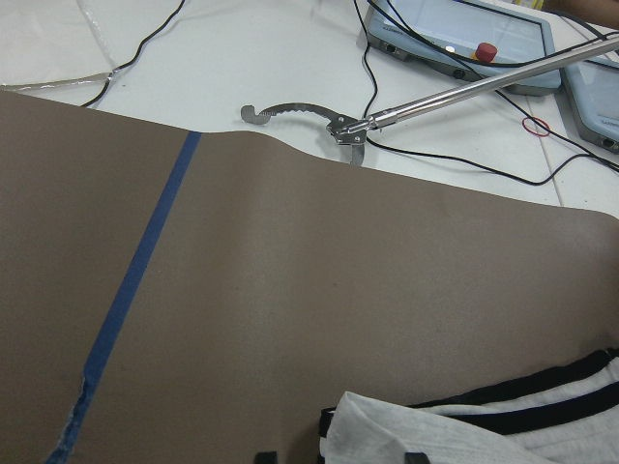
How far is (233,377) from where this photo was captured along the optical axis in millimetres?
242

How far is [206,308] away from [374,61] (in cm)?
53.4

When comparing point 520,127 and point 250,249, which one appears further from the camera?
point 520,127

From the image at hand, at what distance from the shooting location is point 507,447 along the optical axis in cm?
22.2

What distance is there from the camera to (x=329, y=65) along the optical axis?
0.645 m

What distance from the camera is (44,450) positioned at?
0.206 m

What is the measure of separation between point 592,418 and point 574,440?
21mm

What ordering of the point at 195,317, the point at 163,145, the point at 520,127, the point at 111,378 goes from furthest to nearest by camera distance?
the point at 520,127 → the point at 163,145 → the point at 195,317 → the point at 111,378

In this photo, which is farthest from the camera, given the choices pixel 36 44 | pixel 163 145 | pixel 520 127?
pixel 520 127

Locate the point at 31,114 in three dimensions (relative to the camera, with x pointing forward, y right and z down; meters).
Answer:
(0.333, -0.207, -0.089)

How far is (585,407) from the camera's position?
0.870 feet

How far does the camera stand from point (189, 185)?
1.045ft

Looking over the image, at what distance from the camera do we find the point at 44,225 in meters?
0.278

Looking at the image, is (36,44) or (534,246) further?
(36,44)

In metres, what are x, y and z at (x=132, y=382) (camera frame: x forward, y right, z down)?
(0.231, -0.091, 0.076)

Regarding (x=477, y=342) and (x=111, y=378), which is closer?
(x=111, y=378)

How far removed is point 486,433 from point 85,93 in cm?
52.3

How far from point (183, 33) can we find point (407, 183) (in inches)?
17.26

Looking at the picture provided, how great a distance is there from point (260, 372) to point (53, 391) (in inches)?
4.04

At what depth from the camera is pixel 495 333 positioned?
28.9 centimetres

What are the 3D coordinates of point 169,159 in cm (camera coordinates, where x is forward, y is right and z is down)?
(33.0, -10.3, -5.5)

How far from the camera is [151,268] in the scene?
27.3 centimetres

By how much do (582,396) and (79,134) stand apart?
0.379m
